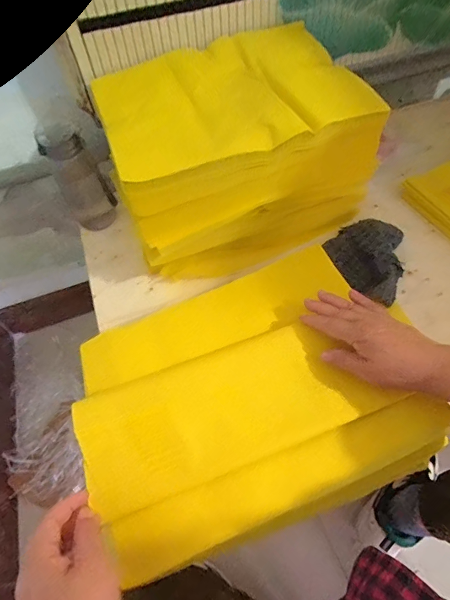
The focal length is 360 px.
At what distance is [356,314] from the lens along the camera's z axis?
1.292ft

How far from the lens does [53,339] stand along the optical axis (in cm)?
101.2

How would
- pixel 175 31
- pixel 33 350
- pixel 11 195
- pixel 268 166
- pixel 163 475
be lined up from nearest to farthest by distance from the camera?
pixel 163 475, pixel 268 166, pixel 175 31, pixel 11 195, pixel 33 350

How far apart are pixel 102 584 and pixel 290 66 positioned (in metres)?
0.630

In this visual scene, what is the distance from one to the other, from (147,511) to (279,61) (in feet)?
1.981

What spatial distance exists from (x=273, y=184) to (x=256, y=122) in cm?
8.1

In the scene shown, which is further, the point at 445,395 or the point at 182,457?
the point at 182,457

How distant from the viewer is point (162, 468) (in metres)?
0.363

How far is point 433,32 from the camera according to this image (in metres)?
0.791

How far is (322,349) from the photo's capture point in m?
0.404

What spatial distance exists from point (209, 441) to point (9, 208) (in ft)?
2.277

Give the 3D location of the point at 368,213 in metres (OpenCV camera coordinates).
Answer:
(0.249, -0.150, 0.623)

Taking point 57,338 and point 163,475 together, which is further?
point 57,338

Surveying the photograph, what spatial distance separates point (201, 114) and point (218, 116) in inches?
0.96

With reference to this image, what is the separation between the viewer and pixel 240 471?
359mm

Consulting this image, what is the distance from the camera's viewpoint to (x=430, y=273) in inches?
21.28

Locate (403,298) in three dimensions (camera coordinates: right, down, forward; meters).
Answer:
(0.260, -0.002, 0.524)

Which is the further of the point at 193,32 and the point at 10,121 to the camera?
the point at 10,121

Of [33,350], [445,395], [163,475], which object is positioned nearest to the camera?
[445,395]

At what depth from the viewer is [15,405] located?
880 mm

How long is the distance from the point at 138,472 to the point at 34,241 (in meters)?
0.686

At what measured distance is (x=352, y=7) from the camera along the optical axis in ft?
2.094

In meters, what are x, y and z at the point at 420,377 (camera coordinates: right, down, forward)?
(0.184, 0.073, 0.337)
